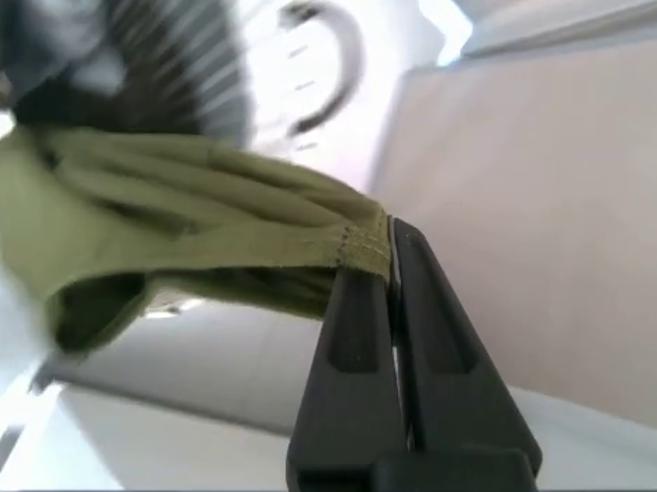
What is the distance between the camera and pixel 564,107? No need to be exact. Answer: Close to 98 centimeters.
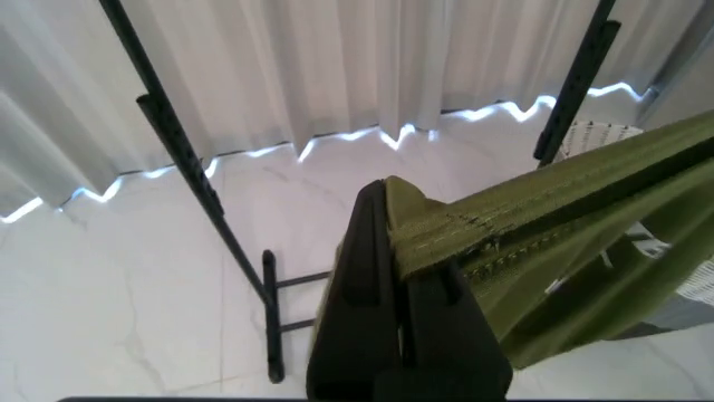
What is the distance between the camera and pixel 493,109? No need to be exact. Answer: Close to 163 centimeters.
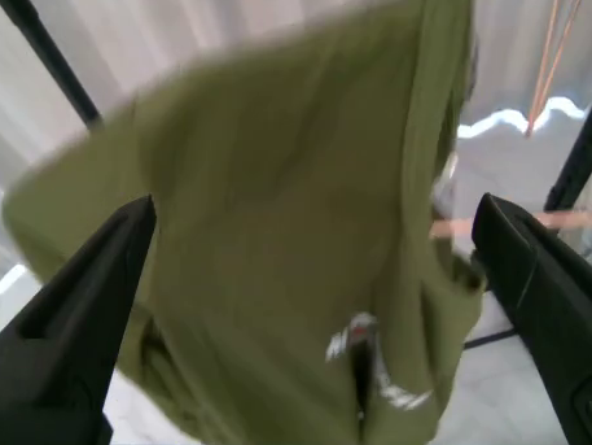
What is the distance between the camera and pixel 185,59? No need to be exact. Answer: Close to 114 centimeters.
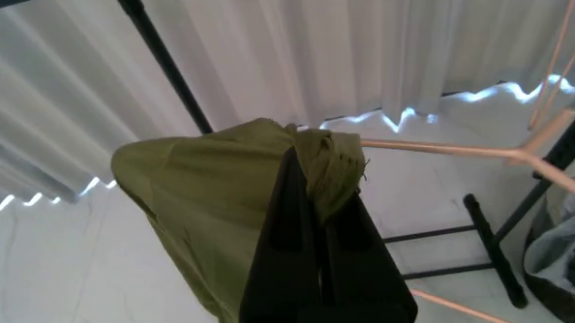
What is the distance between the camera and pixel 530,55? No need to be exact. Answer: Close to 134 centimeters.
